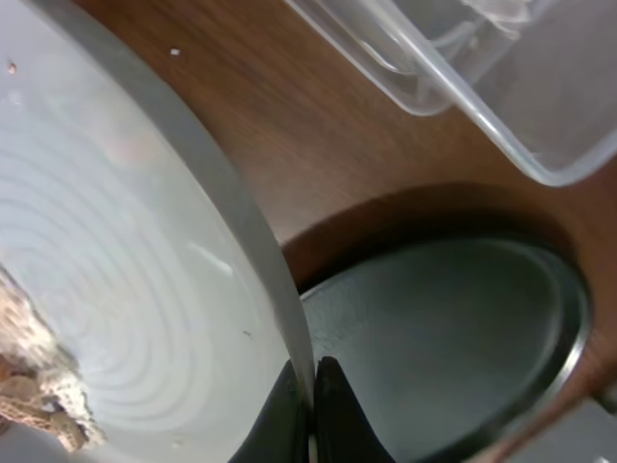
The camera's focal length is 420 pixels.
Q: Give a pixel on a plate, and its distance along the optical axis in inches.
A: (x=124, y=257), 4.4 inches
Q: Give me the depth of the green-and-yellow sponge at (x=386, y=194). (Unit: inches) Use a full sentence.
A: No green-and-yellow sponge in view, so I can't say.
